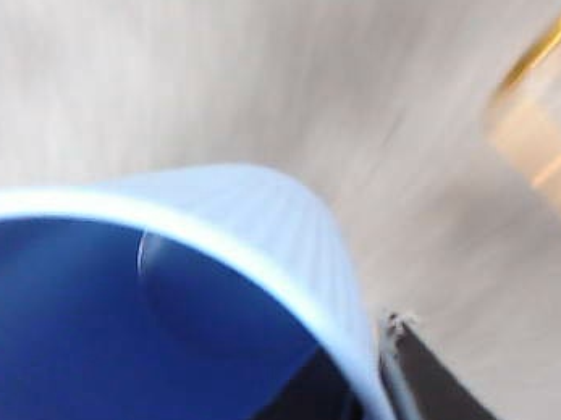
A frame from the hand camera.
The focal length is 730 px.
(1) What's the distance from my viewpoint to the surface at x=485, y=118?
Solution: 0.276 m
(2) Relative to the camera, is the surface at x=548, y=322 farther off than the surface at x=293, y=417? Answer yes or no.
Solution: yes
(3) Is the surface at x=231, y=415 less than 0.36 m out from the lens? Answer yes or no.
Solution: yes
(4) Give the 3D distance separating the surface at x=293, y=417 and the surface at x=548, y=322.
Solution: 0.193 m
